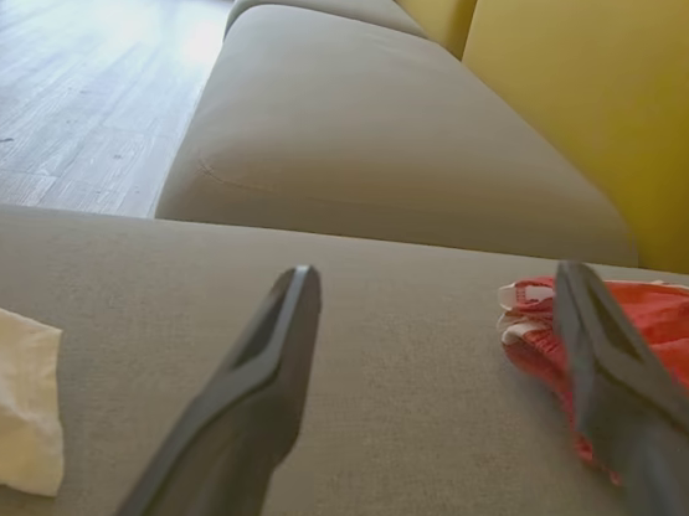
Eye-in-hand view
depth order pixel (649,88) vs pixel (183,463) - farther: Pixel (649,88)
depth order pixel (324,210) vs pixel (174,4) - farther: Pixel (174,4)
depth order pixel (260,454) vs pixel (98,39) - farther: Pixel (98,39)
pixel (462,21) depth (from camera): 67.7 inches
